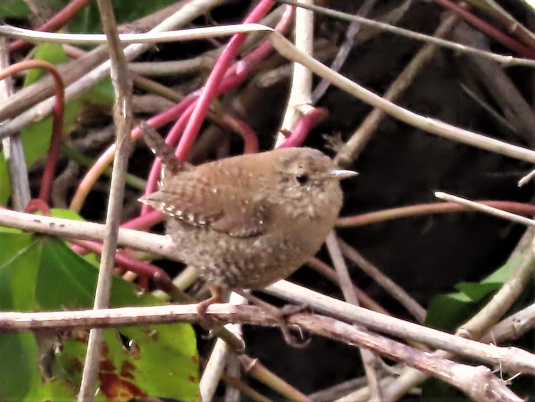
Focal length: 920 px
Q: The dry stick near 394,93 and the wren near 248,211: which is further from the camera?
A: the dry stick
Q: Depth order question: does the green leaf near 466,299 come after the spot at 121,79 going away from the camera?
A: yes
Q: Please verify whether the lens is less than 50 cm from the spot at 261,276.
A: yes
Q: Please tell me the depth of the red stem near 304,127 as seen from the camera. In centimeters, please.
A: 35.6 cm
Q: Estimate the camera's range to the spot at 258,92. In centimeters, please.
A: 42.6 cm
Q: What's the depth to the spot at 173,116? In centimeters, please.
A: 38.5 cm
